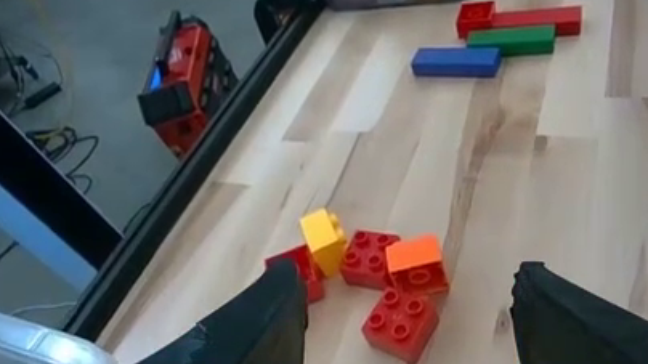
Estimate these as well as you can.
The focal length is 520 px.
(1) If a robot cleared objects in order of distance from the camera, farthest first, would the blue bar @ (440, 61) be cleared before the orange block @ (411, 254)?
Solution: Yes.
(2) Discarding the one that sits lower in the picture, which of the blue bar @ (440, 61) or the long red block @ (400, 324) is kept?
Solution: The blue bar.
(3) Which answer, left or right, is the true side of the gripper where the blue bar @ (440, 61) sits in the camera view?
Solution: Right.
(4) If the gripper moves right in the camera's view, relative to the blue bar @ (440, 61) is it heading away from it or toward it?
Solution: Toward it.
